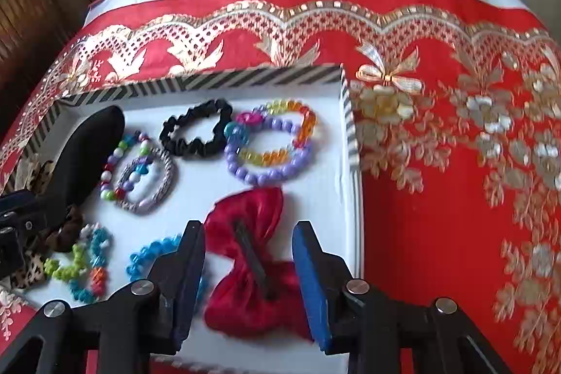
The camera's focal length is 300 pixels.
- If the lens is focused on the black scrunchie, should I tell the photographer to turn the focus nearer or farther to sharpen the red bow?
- Nearer
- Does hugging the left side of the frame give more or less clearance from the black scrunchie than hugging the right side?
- Less
